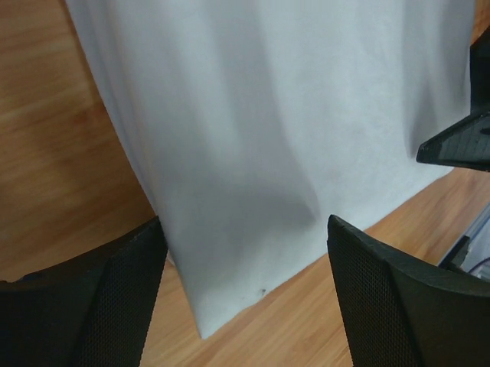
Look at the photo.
Along the tool's pointing axis, how far past the tip is the white cloth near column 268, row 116? No need to be exact.
About 3 cm
Find the left/right offset of the white cloth relative to the tips of the gripper. No need to be exact.
1 cm right
